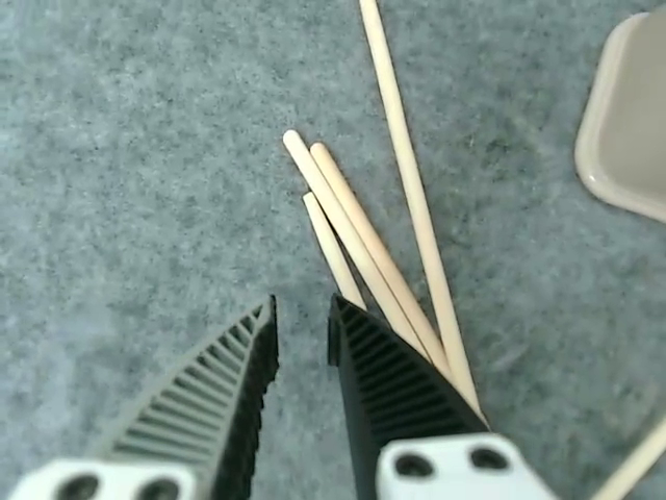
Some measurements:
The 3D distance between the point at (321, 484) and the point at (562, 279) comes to 10.6 cm.
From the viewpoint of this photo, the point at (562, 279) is 16.2 cm away.
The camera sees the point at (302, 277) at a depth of 15.7 cm.
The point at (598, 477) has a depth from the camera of 15.5 cm.
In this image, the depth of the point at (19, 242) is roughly 15.4 cm.
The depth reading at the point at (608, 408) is 15.8 cm.
